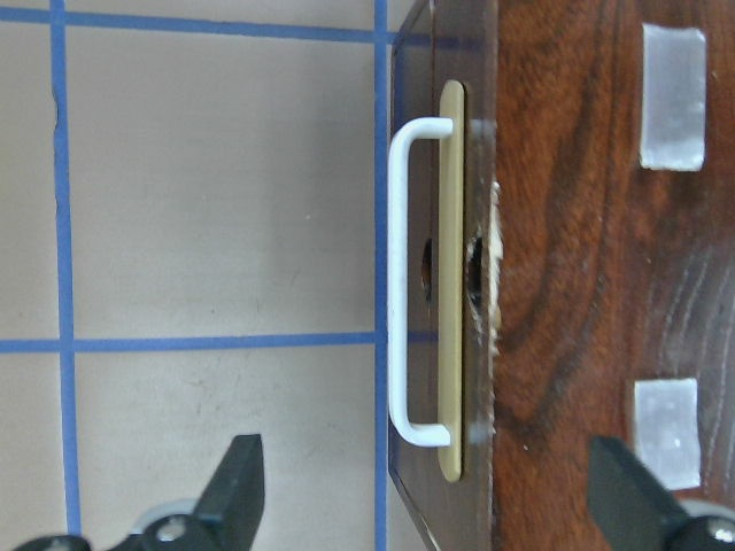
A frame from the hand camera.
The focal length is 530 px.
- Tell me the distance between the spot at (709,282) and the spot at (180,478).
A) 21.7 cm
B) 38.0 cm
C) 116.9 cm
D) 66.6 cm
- B
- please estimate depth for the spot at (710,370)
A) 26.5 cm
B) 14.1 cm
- A
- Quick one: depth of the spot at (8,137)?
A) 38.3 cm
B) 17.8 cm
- A
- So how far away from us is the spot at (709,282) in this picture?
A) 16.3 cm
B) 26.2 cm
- B
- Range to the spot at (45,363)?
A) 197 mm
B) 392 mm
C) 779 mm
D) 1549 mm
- B
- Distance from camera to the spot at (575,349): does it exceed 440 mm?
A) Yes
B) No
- B
